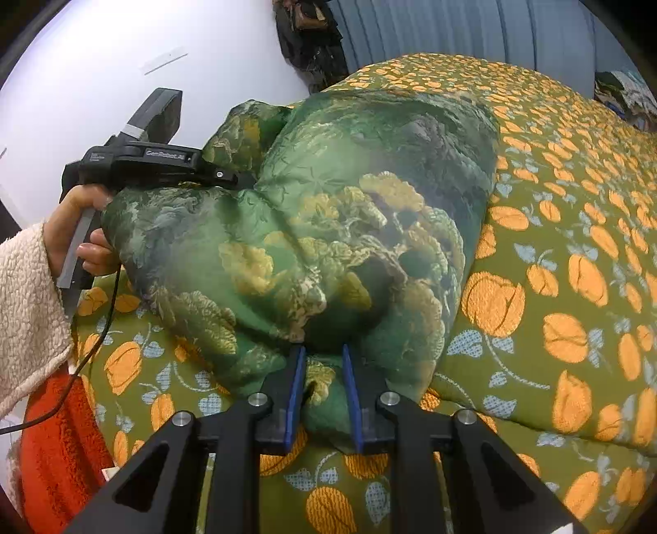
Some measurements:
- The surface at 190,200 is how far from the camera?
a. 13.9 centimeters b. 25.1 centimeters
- a
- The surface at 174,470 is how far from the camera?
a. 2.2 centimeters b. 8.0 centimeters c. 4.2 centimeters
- c
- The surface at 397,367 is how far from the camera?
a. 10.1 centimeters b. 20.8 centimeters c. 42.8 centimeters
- a
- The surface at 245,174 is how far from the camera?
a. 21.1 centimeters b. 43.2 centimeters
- a
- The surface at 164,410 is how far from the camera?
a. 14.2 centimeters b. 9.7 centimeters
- a
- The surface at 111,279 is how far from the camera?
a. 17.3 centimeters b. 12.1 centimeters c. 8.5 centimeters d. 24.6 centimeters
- d
